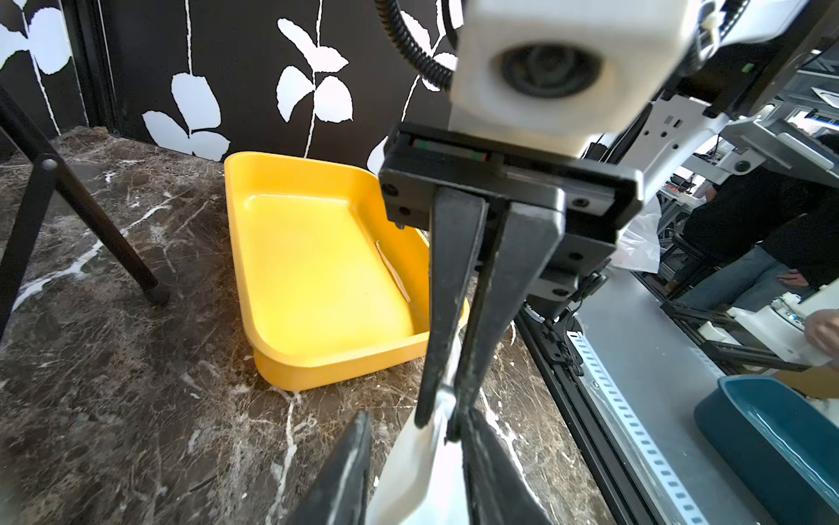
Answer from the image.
How far is it from the fingertips to the tray located at (318, 358)? I need it in cm. A rough figure will do. Just the number. 17
